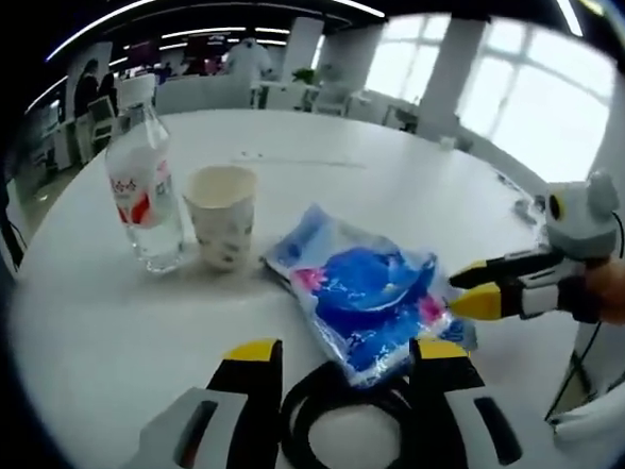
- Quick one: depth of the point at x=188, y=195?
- 16.1 cm
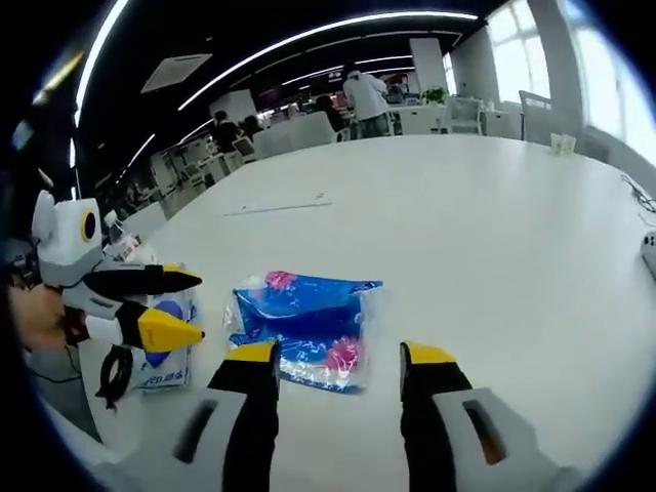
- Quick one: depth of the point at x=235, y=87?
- 386.0 cm
